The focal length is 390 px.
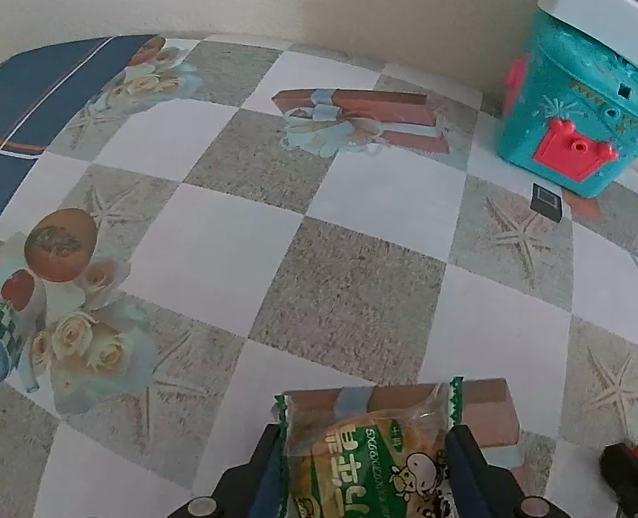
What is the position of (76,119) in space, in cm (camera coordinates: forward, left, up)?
(21.7, 16.8, 10.5)

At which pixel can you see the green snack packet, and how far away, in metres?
(369, 498), 0.090 metres

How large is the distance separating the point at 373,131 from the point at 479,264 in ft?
0.312

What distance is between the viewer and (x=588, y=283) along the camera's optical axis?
0.164m

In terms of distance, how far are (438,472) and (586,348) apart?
109mm

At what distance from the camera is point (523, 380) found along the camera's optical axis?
0.138 meters

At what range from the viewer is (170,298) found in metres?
0.153

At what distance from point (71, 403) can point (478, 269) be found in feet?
0.619

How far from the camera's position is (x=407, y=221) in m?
0.175

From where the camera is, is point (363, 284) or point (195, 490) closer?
point (195, 490)

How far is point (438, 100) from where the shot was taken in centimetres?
22.6

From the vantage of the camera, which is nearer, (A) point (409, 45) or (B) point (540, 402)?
(B) point (540, 402)

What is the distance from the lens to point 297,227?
0.564 feet

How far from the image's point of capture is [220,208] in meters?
0.177

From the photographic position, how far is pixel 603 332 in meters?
0.150

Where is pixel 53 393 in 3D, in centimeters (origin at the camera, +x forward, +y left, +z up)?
(13.1, 11.8, -5.0)

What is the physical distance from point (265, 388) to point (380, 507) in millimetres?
63

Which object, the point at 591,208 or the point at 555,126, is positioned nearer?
the point at 555,126

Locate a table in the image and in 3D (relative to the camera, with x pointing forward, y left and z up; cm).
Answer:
(366, 282), at (15.9, -2.0, -1.0)
